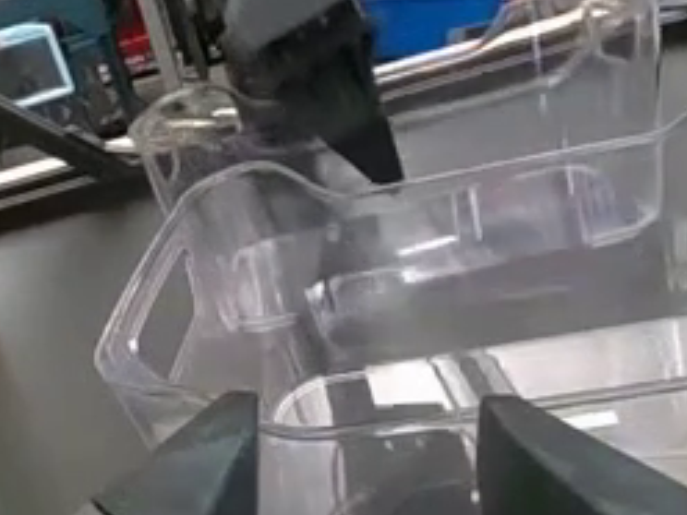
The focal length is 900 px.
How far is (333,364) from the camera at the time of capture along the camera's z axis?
1.370 feet

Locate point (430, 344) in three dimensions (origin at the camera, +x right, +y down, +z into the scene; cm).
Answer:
(3.9, 4.0, 41.5)

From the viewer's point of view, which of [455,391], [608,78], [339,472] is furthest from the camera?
[608,78]

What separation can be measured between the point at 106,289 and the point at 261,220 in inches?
8.37

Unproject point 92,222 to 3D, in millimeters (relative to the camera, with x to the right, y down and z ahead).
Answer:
(-196, -27, 688)

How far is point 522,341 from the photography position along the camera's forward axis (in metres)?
0.409

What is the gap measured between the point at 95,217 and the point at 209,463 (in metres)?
0.648

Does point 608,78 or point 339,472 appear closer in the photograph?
point 339,472

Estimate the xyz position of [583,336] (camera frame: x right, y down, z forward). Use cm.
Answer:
(10.5, 3.5, 40.4)

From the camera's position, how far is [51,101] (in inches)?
102.08

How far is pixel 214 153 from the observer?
0.387 meters

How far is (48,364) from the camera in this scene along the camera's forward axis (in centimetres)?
49.3

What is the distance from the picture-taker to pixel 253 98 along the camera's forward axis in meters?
0.368

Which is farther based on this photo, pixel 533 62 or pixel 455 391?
pixel 533 62

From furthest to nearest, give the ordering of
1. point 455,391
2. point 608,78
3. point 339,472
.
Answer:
1. point 608,78
2. point 455,391
3. point 339,472

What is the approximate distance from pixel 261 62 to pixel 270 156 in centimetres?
5.0

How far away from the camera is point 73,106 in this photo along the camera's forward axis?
2711 millimetres

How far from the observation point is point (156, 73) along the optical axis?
3.101 metres

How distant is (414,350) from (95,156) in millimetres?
401

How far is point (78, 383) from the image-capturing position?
0.467m

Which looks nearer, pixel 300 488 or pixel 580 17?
pixel 300 488

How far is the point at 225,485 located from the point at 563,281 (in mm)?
348

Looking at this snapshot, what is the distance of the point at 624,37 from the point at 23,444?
34.9 cm
